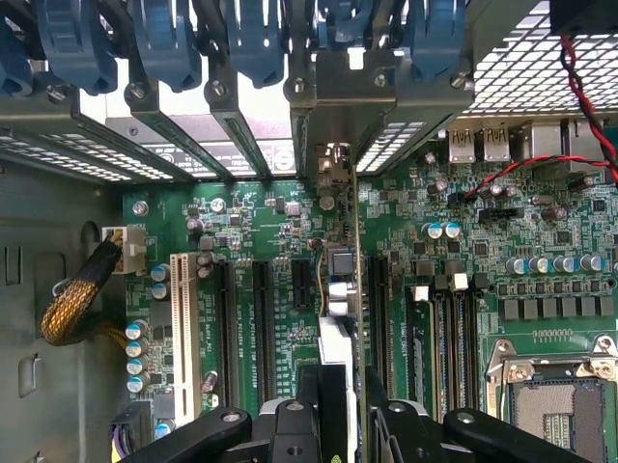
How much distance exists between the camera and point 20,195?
0.142 metres

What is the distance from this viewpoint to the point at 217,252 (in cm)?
20.5

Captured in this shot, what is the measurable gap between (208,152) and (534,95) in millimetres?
131

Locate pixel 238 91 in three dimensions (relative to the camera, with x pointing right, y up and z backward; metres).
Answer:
(-0.018, 0.037, -0.097)

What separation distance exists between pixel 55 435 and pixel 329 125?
16.6cm

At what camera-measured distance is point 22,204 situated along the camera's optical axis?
143 millimetres

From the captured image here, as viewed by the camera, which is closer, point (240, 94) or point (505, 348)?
point (240, 94)

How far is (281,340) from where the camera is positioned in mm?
205

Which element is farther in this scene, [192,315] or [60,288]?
[192,315]

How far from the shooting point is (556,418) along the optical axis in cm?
20.4

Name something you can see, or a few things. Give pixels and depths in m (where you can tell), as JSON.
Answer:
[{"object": "motherboard", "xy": [280, 241], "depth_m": 0.205}, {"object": "braided cable", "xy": [81, 293]}, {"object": "gpu", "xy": [339, 280]}]

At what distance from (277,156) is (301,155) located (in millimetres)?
51

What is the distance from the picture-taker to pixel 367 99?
9.6 cm

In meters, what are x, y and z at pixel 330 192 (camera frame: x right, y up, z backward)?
(0.012, 0.023, -0.205)

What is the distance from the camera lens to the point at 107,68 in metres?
0.089

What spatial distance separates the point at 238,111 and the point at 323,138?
0.037m

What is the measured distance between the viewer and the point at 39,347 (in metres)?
0.149

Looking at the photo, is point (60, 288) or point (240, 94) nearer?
point (240, 94)
